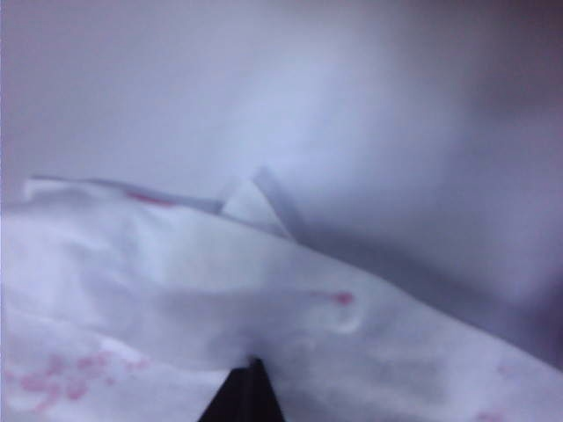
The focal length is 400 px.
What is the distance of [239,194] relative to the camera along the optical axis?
0.10 m

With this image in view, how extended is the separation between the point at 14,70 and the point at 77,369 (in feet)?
0.28

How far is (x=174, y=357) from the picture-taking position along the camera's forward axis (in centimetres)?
11.3

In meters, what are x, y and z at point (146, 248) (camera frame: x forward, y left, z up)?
(0.111, 0.039, -0.011)

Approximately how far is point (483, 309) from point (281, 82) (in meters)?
0.07

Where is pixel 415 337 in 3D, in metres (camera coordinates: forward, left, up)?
(0.104, -0.033, -0.033)

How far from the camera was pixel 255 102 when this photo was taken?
9.7 cm

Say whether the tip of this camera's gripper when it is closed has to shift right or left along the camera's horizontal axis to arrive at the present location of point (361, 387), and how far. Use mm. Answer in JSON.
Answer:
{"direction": "right", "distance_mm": 29}

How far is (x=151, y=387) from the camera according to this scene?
0.12 meters

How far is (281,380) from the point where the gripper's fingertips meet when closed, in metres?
0.02

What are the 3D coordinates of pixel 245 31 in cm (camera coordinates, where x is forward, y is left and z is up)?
(9.5, 1.0, 4.2)

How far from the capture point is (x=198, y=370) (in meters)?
0.11

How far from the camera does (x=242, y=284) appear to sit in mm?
108

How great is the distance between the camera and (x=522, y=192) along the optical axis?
93 mm

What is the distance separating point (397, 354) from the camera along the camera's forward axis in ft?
0.34

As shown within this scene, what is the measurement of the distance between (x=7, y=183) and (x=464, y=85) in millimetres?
118

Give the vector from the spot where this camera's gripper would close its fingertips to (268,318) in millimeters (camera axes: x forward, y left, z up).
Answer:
(11, -4, 8)

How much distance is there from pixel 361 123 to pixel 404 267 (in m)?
0.04

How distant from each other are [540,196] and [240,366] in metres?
0.09

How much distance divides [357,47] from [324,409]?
93 mm

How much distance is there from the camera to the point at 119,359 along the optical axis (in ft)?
0.38
